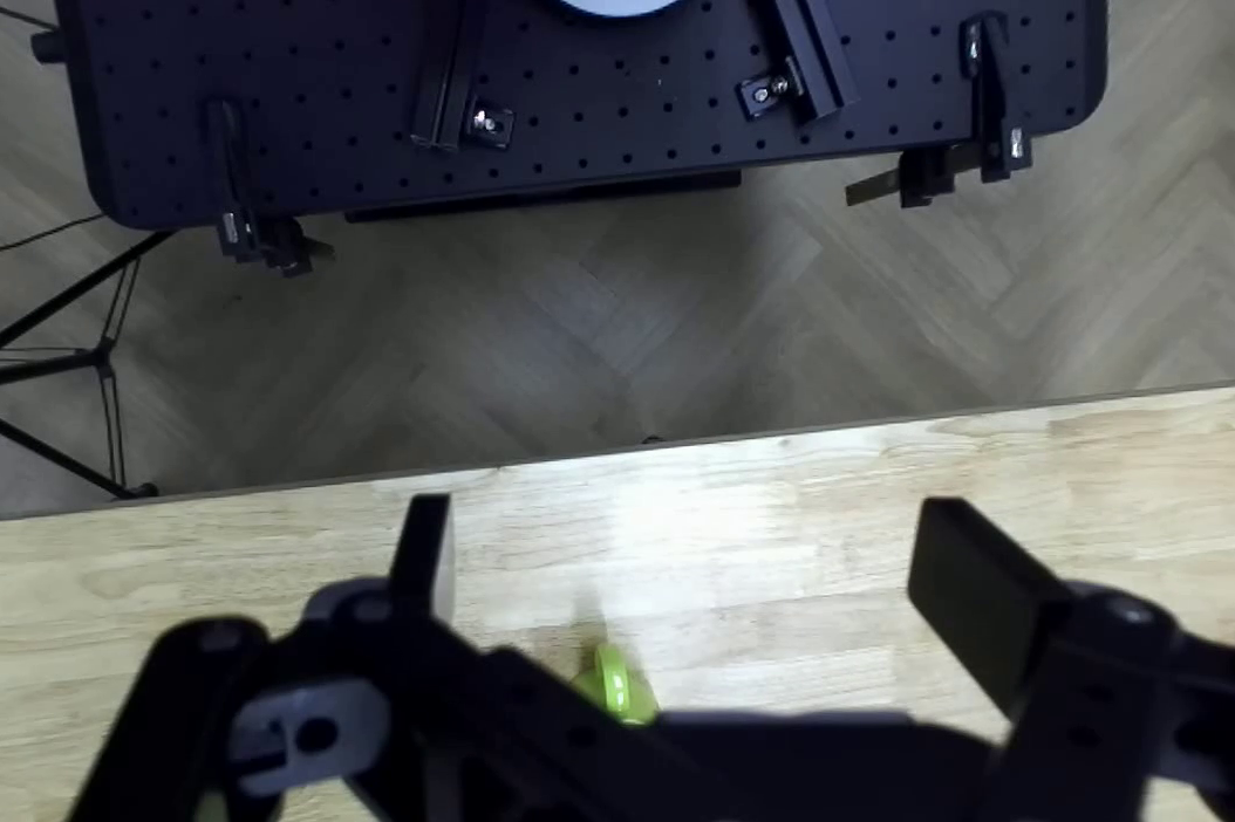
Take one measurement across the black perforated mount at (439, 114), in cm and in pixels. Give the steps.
Real size: about 70.1 cm
Opposite edges: (76, 114), (1087, 114)
Size in pixels = 1087 - 76 = 1011 px
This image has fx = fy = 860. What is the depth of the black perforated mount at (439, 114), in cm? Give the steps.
Depth = focal length * real size / size in pixels = 860 * 70.1 / 1011 = 59.6 cm
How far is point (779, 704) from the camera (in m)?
0.730
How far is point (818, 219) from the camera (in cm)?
134.1
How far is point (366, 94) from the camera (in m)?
0.589
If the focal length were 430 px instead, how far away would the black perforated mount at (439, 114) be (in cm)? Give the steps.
Depth = focal length * real size / size in pixels = 430 * 70.1 / 1011 = 29.8 cm
